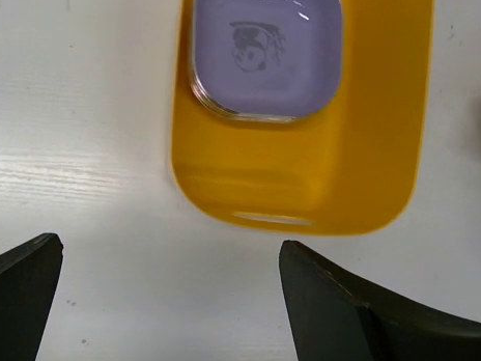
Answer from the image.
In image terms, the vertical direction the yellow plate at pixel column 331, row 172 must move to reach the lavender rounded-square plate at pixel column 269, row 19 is up.
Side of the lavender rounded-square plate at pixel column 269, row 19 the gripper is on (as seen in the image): left
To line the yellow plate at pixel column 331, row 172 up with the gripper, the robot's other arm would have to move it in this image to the left.
